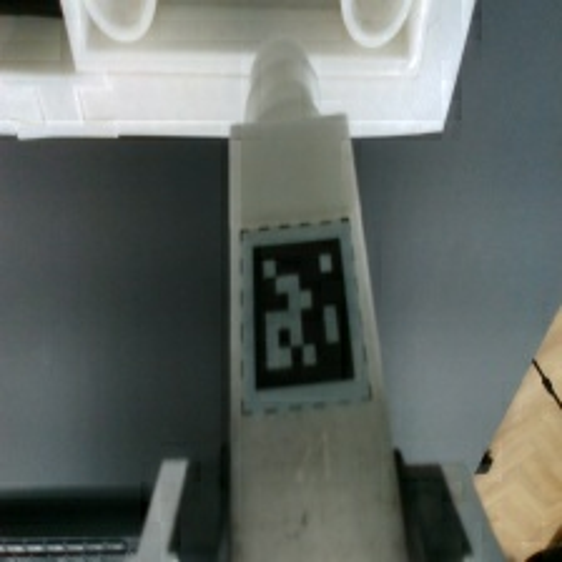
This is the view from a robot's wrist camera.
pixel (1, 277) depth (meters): 0.285
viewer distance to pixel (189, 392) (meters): 0.358
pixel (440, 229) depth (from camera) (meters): 0.285
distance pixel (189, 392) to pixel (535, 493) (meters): 1.924
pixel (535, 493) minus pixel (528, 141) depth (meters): 1.520
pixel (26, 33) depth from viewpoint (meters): 0.198
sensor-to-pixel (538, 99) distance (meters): 0.242
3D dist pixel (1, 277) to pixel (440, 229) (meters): 0.315
